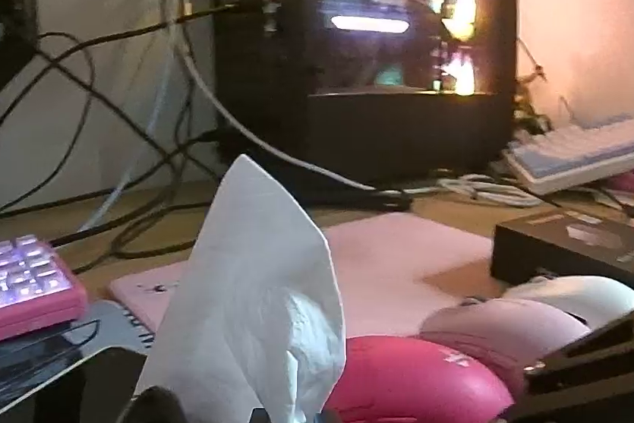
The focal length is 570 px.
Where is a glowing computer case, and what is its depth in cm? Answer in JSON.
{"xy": [367, 55], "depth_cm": 59.7}
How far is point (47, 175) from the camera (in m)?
0.603
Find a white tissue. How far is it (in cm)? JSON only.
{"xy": [249, 333], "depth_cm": 14.9}
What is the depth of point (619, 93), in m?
0.795
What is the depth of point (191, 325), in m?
0.157
